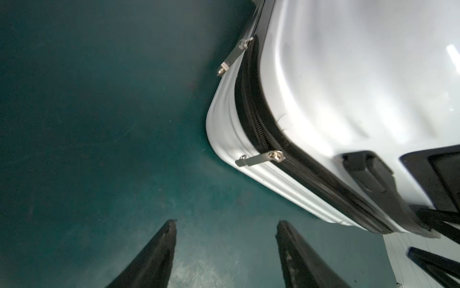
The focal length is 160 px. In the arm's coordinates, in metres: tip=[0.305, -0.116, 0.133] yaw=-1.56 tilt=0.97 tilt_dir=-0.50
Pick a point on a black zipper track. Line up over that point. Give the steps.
Black zipper track: pixel (264, 134)
Going straight down, the gripper lands at: (168, 217)
Error right in the picture ~ 0.050 m
Error up in the picture ~ 0.072 m
Picture right, in the arm's axes = (cos(yaw), sin(yaw)) = (cos(-1.56), sin(-1.56)) = (0.011, -1.000)
Picture up, in the arm's axes = (-sin(yaw), cos(yaw)) = (1.000, 0.011)
Move = error right * picture right + error up * picture up = 0.050 * (0.011, -1.000) + 0.072 * (1.000, 0.011) = (0.073, -0.049) m
Target = tip + move = (0.305, -0.116) + (0.073, -0.049) = (0.378, -0.165) m
Distance to move = sqrt(0.073**2 + (-0.049)**2) = 0.088 m
Lined up to begin with (within 0.02 m)? 0.088 >= 0.02, so no
